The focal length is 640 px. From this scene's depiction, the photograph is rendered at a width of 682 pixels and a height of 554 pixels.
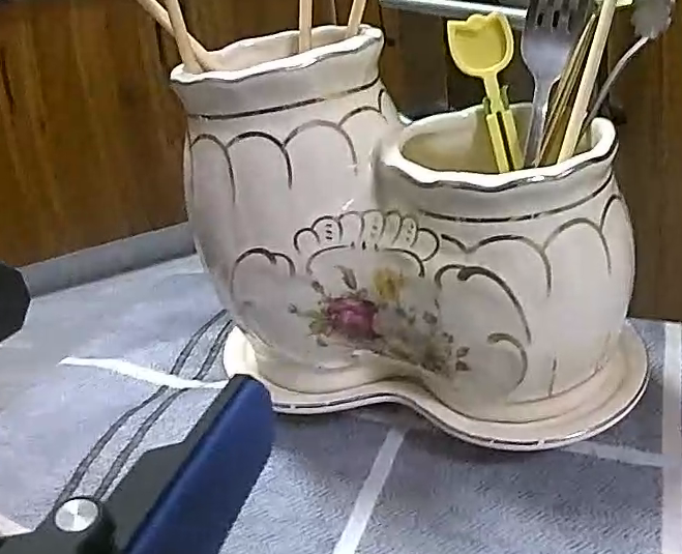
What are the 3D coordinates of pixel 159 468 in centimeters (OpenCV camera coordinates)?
(-2.9, 2.9, 9.2)

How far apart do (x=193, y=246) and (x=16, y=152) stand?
0.53 meters

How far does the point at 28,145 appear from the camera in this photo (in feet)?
4.66

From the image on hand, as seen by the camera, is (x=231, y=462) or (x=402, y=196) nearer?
(x=231, y=462)

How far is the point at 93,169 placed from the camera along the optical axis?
58.70 inches

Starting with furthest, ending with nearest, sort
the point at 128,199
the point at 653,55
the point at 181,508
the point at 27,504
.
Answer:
the point at 128,199, the point at 653,55, the point at 27,504, the point at 181,508

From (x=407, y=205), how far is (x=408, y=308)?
0.113 feet

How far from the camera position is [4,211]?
1.47m

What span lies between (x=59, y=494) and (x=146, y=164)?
136.8 cm

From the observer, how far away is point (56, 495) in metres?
0.26

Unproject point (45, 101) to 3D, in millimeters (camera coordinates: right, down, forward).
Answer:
(-740, -386, 1387)

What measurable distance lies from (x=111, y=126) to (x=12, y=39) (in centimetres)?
33.6

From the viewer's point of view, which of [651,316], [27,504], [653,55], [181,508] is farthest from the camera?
[651,316]

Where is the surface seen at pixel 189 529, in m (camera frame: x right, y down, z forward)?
(-0.024, 0.037, 0.089)

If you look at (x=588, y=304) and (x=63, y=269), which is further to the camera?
(x=63, y=269)

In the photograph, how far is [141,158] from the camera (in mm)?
1517

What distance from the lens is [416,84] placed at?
1066mm

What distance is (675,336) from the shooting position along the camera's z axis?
0.27 m

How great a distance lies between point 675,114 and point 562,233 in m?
0.38

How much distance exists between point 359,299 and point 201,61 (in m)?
0.11

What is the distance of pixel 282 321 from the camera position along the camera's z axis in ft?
0.78

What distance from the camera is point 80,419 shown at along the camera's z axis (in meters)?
0.30

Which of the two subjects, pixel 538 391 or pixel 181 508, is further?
pixel 538 391
